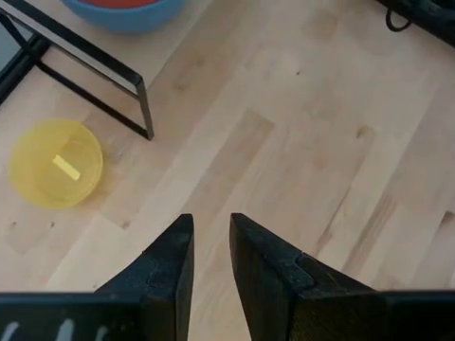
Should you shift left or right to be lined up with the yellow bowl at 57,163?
For the yellow bowl at 57,163, it's left.
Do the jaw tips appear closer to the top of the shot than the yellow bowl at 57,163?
No.
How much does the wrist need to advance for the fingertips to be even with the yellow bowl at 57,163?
About 12.3 in.
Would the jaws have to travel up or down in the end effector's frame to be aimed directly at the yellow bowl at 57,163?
Move the gripper down.
